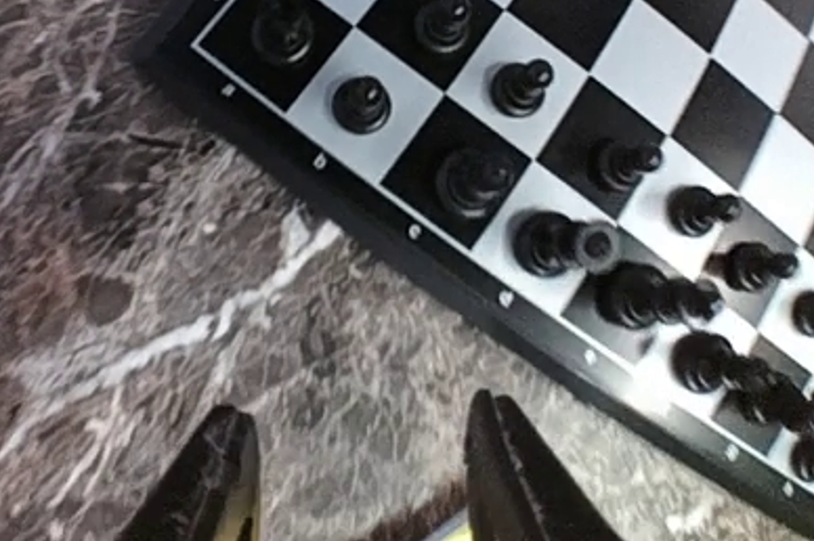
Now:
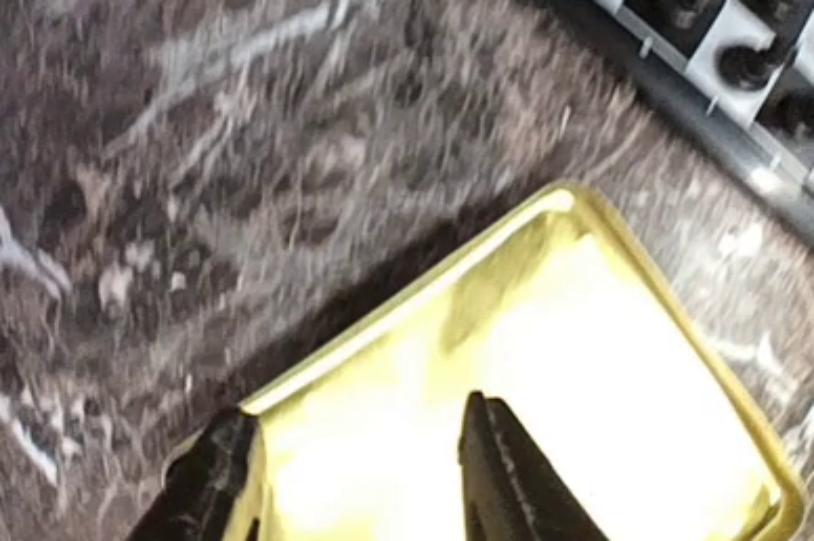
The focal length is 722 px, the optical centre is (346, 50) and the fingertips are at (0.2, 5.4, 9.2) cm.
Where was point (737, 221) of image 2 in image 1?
[684, 501]
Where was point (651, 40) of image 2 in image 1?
[598, 348]
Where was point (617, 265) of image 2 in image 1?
out of view
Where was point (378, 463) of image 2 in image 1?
out of view
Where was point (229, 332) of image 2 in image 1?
out of view
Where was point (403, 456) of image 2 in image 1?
out of view
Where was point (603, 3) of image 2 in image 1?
[542, 306]
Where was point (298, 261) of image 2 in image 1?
out of view
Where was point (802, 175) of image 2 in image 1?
[760, 452]
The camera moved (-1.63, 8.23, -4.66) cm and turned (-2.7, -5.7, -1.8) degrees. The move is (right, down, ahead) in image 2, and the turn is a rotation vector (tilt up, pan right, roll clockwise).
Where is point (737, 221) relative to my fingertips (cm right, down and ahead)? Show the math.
Same point in image 1: (684, 501)
Lens distortion: too large to triangulate
Depth ~ 23.0 cm
Right of the camera ~ 14.1 cm
Down from the camera ~ 6.2 cm
From the fingertips = (right, down, depth) - fingertips = (14.1, 6.2, 23.0) - (0.2, 5.4, 9.2) = (13.9, 0.8, 13.8) cm
Between the fingers? no
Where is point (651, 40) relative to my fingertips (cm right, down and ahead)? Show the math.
Same point in image 1: (598, 348)
Lens distortion: too large to triangulate
Depth ~ 22.7 cm
Right of the camera ~ 10.2 cm
Down from the camera ~ -0.3 cm
From the fingertips = (right, down, depth) - fingertips = (10.2, -0.3, 22.7) - (0.2, 5.4, 9.2) = (10.0, -5.7, 13.5) cm
Between the fingers? no
